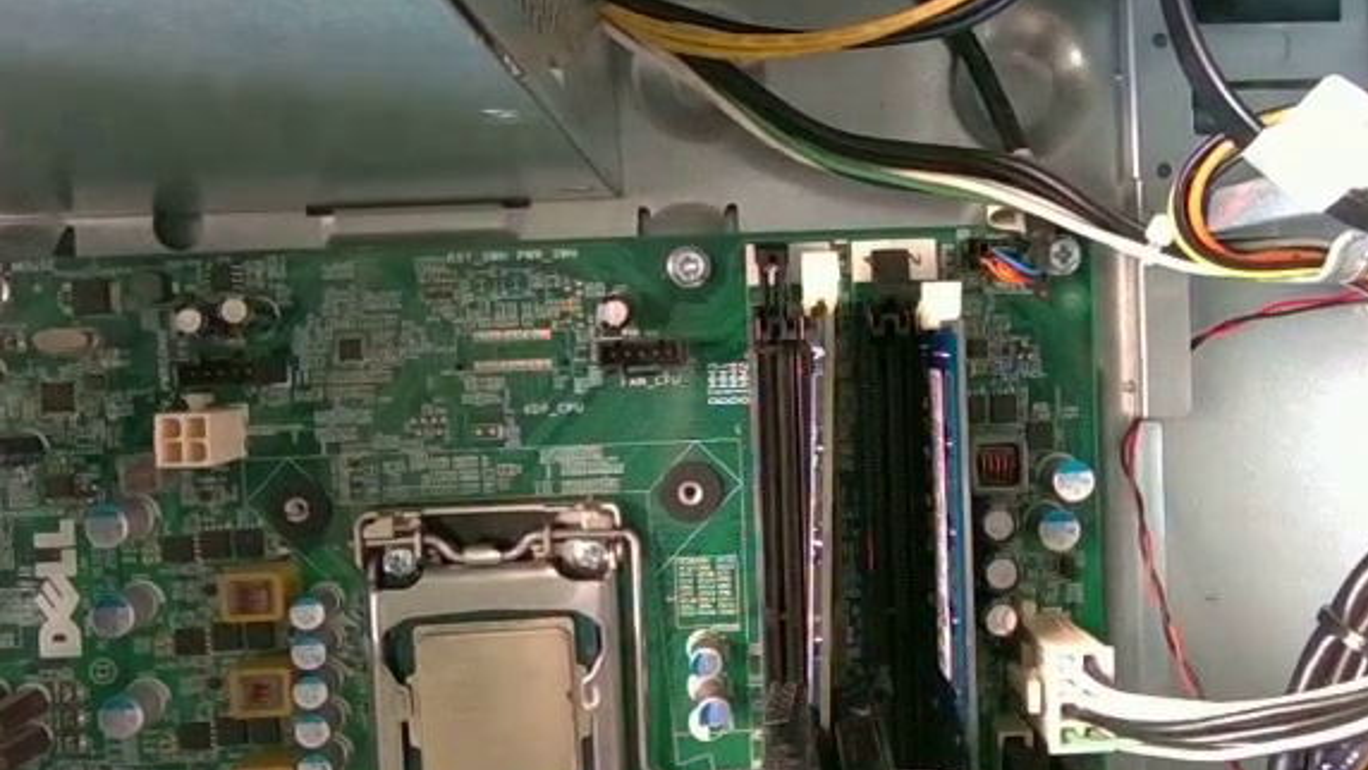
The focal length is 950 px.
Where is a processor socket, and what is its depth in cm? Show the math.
Location: (491, 701)
Endpoints: (411, 714), (580, 703)
Apparent span = √((580 − 411)² + (714 − 703)²) = 169 px
Real span ≈ 3.2 cm
Depth = focal length × real span / apparent span = 950 × 3.2 / 169 = 18.0 cm
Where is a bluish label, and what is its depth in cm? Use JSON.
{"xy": [1072, 479], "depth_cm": 17.9}
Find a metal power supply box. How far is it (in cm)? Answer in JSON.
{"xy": [266, 8], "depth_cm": 7.4}
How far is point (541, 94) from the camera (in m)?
0.111
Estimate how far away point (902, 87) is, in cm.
19.5
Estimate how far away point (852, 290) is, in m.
0.171
